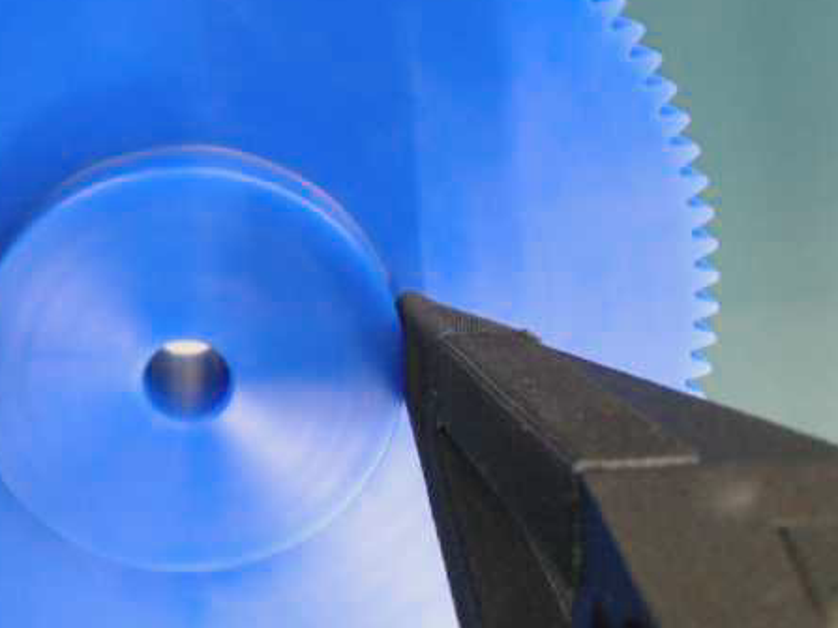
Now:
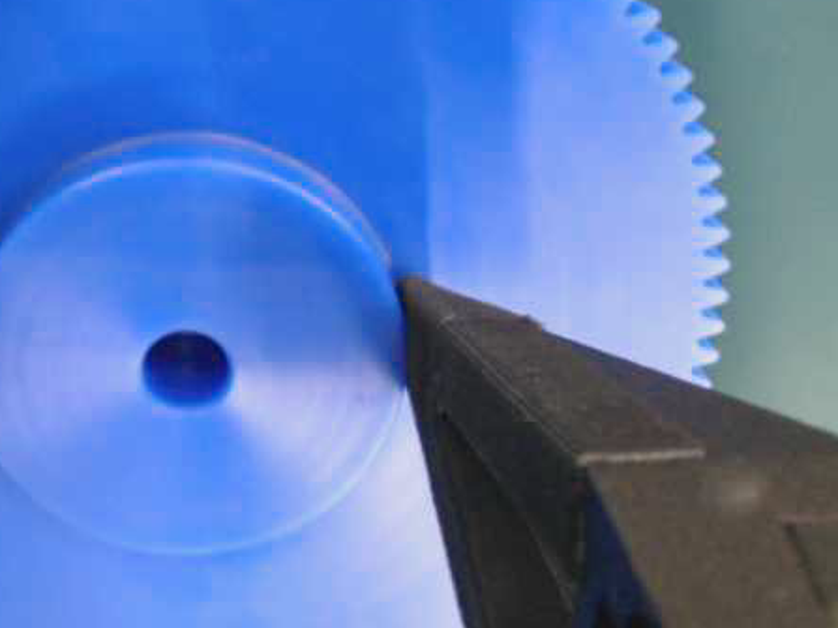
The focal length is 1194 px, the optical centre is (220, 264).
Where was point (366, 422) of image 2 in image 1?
moved
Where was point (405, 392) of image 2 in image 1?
moved
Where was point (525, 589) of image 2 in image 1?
on the gripper
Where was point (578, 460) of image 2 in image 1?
on the gripper
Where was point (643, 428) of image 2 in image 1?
on the gripper
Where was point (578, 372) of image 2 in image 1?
on the gripper
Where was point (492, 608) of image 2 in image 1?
on the gripper
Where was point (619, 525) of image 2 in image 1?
on the gripper
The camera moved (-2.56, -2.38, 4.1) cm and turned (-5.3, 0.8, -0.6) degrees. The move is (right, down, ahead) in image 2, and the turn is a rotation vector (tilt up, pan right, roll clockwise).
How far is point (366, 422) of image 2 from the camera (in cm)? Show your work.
Same point in image 1: it moved, so can't triangulate
Depth by eye ≈ 16.2 cm
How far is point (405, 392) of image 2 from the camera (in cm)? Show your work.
Same point in image 1: it moved, so can't triangulate
Depth by eye ≈ 16.1 cm
